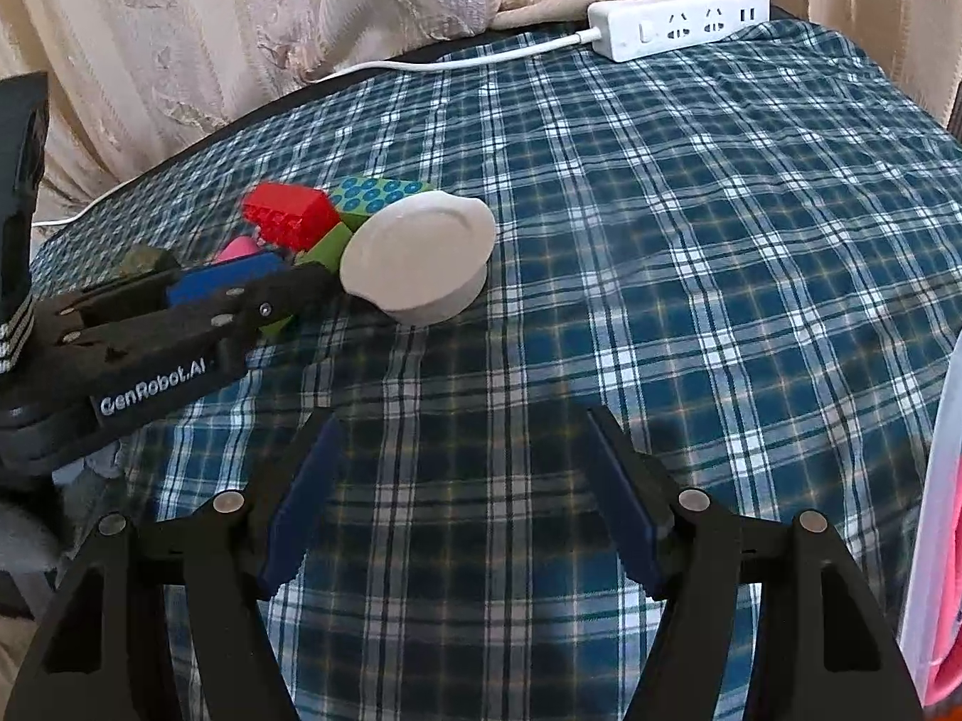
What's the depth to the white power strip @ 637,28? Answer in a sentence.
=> From the lens, the white power strip @ 637,28 is about 26.2 centimeters away.
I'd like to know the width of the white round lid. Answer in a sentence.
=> To fit around the white round lid, the fingers should spread 6.6 centimeters.
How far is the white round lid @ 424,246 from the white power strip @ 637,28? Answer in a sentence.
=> From the white round lid @ 424,246 to the white power strip @ 637,28 it is 24.7 centimeters.
